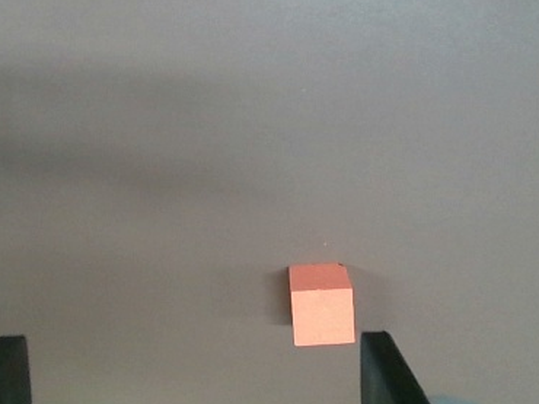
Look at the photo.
[request] gripper to the orange cube located at (x=322, y=289): go left or go right?
[reply] right
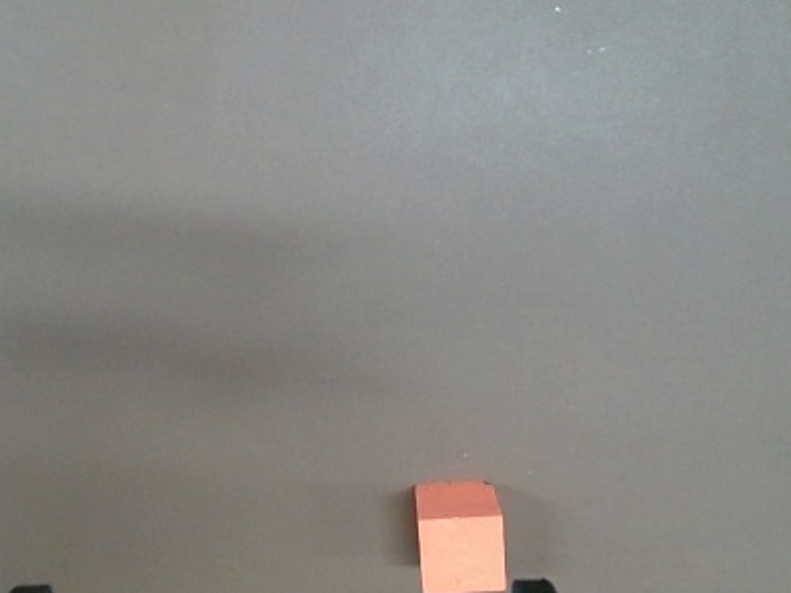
[request] gripper to the orange cube located at (x=459, y=515): go left or go right?
[reply] right
